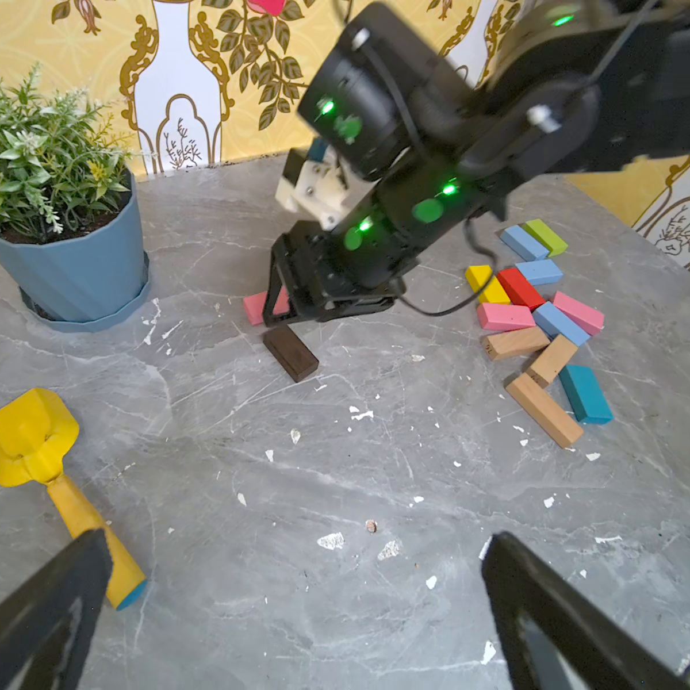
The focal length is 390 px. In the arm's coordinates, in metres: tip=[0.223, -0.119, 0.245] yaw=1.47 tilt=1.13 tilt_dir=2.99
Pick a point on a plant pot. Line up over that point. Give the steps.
Plant pot: pixel (70, 268)
Where the gripper would land: (252, 618)
Gap right in the picture: about -0.169 m
Gap up in the picture: about 0.219 m
Picture right, in the arm's axes = (cos(yaw), sin(yaw)) = (cos(1.47), sin(1.47)) = (0.101, 0.995)
Picture up, in the arm's axes = (-sin(yaw), cos(yaw)) = (-0.995, 0.101)
Move = gap right * picture right + gap up * picture up = -0.169 * (0.101, 0.995) + 0.219 * (-0.995, 0.101) = (-0.235, -0.146) m
New position = tip + move = (0.223, -0.119) + (-0.235, -0.146) = (-0.012, -0.265) m
Distance to move = sqrt((-0.235)^2 + (-0.146)^2) = 0.277 m
Lined up to begin with (within 0.02 m)? 0.277 >= 0.02, so no
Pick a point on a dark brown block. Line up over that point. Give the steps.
Dark brown block: pixel (289, 353)
Where the gripper would land: (252, 618)
Gap right in the picture: about 0.025 m
Gap up in the picture: about 0.210 m
Picture right, in the arm's axes = (cos(yaw), sin(yaw)) = (cos(1.47), sin(1.47)) = (0.101, 0.995)
Picture up, in the arm's axes = (-sin(yaw), cos(yaw)) = (-0.995, 0.101)
Move = gap right * picture right + gap up * picture up = 0.025 * (0.101, 0.995) + 0.210 * (-0.995, 0.101) = (-0.206, 0.046) m
New position = tip + move = (0.223, -0.119) + (-0.206, 0.046) = (0.017, -0.073) m
Distance to move = sqrt((-0.206)^2 + 0.046^2) = 0.211 m
Lined up to begin with (within 0.02 m)? 0.211 >= 0.02, so no
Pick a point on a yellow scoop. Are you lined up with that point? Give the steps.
Yellow scoop: pixel (31, 436)
Where the gripper would land: (252, 618)
Gap right in the picture: about -0.187 m
Gap up in the picture: about 0.111 m
Picture right, in the arm's axes = (cos(yaw), sin(yaw)) = (cos(1.47), sin(1.47)) = (0.101, 0.995)
Picture up, in the arm's axes = (-sin(yaw), cos(yaw)) = (-0.995, 0.101)
Move = gap right * picture right + gap up * picture up = -0.187 * (0.101, 0.995) + 0.111 * (-0.995, 0.101) = (-0.129, -0.175) m
New position = tip + move = (0.223, -0.119) + (-0.129, -0.175) = (0.094, -0.294) m
Distance to move = sqrt((-0.129)^2 + (-0.175)^2) = 0.217 m
Lined up (within 0.02 m)? 0.217 >= 0.02, so no
